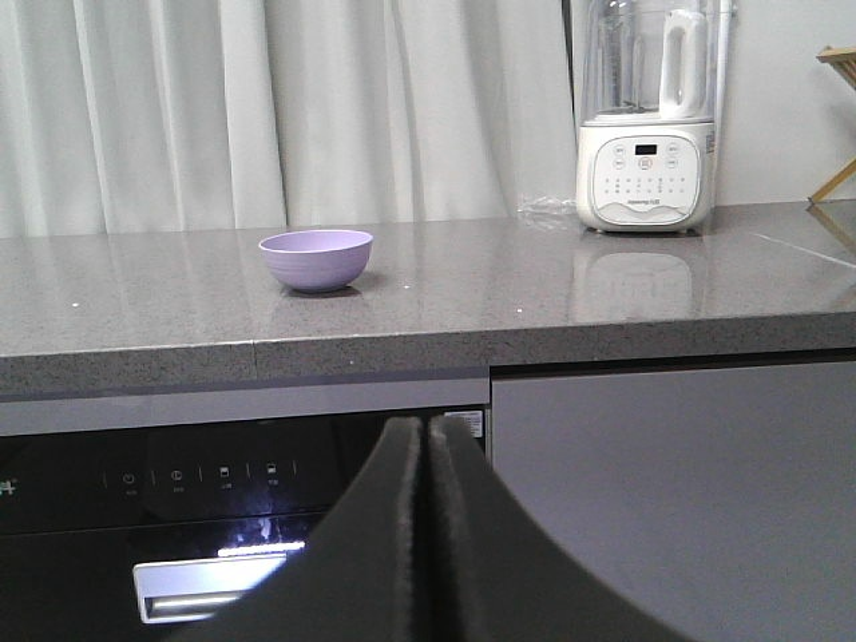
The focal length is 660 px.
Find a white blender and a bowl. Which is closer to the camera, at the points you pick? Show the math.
White blender: at (645, 119), depth ~ 97.4 cm
Bowl: at (317, 258), depth ~ 72.2 cm
Compare the depths: 72.2 < 97.4
Answer: bowl
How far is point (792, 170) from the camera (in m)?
1.255
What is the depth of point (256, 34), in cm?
112.5
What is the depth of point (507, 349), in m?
0.634
